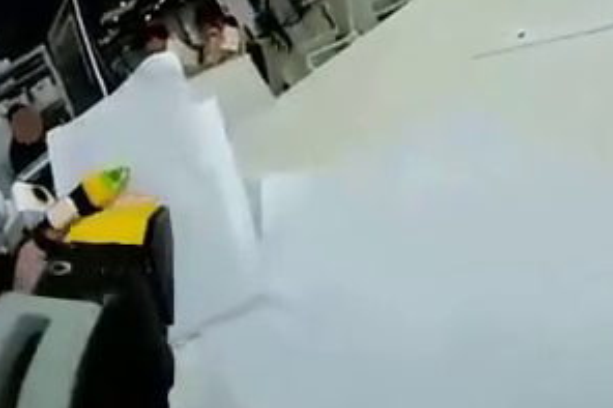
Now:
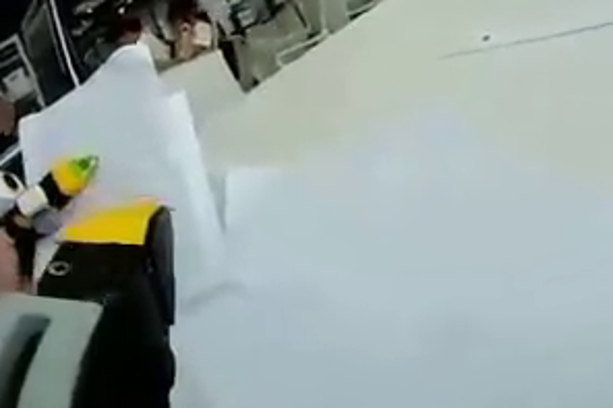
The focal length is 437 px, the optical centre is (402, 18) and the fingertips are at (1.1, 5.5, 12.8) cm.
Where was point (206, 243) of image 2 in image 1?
[241, 251]
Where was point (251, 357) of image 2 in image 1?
[287, 367]
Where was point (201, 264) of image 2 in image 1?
[237, 273]
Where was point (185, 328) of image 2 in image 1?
[215, 337]
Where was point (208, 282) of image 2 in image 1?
[244, 292]
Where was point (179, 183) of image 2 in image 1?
[212, 191]
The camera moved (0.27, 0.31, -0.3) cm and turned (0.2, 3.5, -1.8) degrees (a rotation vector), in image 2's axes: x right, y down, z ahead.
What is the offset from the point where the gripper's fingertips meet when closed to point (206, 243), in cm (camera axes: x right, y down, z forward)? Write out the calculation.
Same point in image 1: (241, 251)
Lens distortion: too large to triangulate
Estimated depth ≈ 25.2 cm
Right of the camera ≈ -13.6 cm
Down from the camera ≈ 15.6 cm
Offset = (right, down, depth) − fingertips = (-13.6, 15.6, 25.2) − (1.1, 5.5, 12.8) = (-14.7, 10.1, 12.4) cm
If I closed now, would that point be between the fingertips? no
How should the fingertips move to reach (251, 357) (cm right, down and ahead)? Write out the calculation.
Same point in image 1: (287, 367)
Lens distortion: too large to triangulate
Estimated depth ≈ 16.3 cm
Right of the camera ≈ -7.7 cm
Down from the camera ≈ 17.3 cm
Offset = (right, down, depth) − fingertips = (-7.7, 17.3, 16.3) − (1.1, 5.5, 12.8) = (-8.8, 11.8, 3.5) cm
If I closed now, would that point be between the fingertips? no
